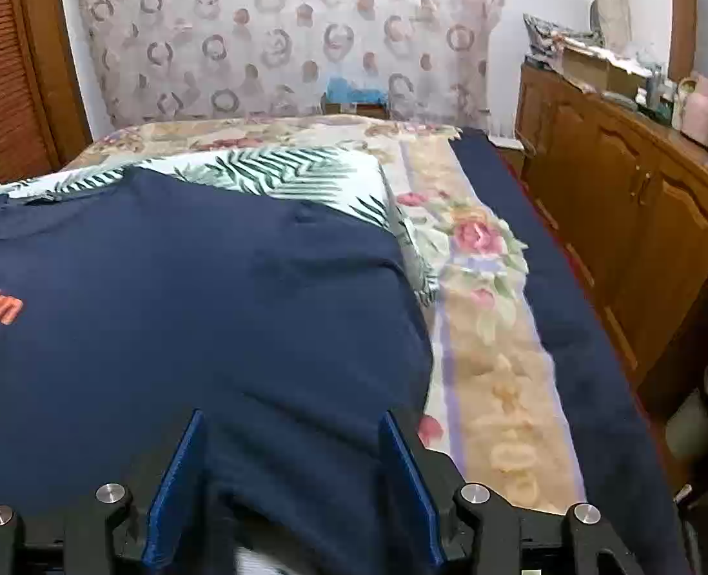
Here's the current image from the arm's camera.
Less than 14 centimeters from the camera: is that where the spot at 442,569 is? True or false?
True.
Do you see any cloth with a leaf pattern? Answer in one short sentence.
Yes, there is a white cloth with green leaves on it.
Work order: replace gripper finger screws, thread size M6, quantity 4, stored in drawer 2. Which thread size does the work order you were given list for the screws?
M6
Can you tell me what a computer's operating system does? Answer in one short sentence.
It manages the computer's hardware and lets other programs run on it.
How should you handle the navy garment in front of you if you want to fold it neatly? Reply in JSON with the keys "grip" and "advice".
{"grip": "pinch the fabric lightly at an edge or corner", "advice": "smooth out the wrinkles first, then lift the edge slowly and lay it over without dragging the cloth underneath"}
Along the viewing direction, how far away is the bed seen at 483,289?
About 64.4 centimeters.
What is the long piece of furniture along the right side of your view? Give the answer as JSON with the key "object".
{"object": "wooden cabinet"}
